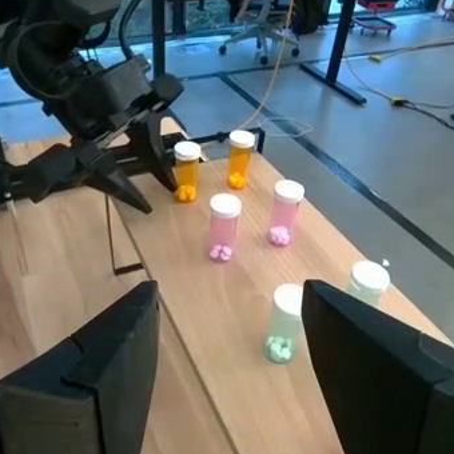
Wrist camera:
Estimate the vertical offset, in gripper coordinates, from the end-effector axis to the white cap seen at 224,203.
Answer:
5.8 centimetres down
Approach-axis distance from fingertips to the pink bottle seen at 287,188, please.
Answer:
~27.7 centimetres
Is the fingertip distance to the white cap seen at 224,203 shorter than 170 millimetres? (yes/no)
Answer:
No
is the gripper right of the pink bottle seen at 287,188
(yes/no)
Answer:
No
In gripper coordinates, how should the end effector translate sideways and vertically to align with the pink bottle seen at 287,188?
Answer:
7.0 centimetres right / 5.2 centimetres down
